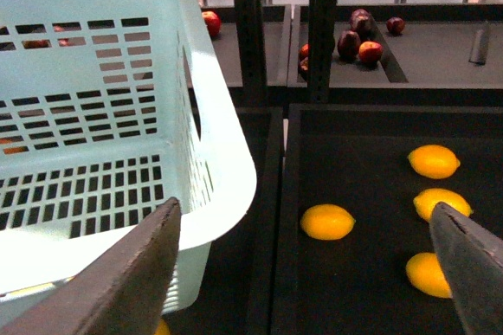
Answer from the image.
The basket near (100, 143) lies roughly 378 millimetres from the fingertips.
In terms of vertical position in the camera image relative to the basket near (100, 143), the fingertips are further down.
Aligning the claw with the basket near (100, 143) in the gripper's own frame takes 219 millimetres to the left and 144 millimetres down.
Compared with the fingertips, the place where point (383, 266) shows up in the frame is lower.
